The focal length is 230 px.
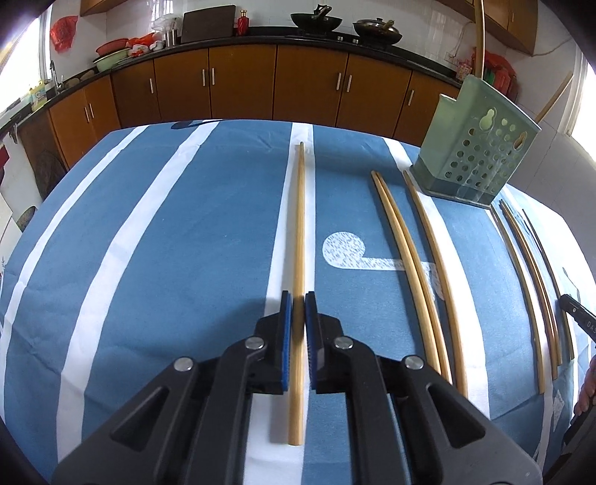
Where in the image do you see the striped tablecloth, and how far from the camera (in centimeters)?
(186, 242), 14.8 centimeters

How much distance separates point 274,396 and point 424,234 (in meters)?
0.17

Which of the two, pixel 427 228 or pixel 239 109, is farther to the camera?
pixel 239 109

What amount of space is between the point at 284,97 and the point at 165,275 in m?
1.27

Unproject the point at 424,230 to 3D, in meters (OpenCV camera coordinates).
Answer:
(0.113, -0.012, 0.182)

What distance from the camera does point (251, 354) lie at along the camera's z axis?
6.8cm

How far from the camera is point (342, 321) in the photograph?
12.5 centimetres

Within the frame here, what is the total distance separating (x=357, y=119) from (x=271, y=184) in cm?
125.3

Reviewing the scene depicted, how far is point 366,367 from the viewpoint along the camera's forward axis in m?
0.06

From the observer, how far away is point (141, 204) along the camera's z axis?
0.547ft

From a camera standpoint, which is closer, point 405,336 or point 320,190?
point 405,336

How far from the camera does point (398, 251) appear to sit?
16.2 cm

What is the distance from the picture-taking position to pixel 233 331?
115 mm

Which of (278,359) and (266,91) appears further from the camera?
(266,91)

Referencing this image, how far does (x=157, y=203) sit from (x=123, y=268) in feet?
0.22

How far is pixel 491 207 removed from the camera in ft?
0.76

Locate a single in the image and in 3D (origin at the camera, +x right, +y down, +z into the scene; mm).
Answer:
[443, 274], at (111, 23, 148)

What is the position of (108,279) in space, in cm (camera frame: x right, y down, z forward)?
(-13.3, 2.6, 11.9)

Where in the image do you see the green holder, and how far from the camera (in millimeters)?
(480, 164), 179 millimeters

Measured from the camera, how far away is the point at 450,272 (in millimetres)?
155

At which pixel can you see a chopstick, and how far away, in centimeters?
(299, 231), 16.2 centimeters
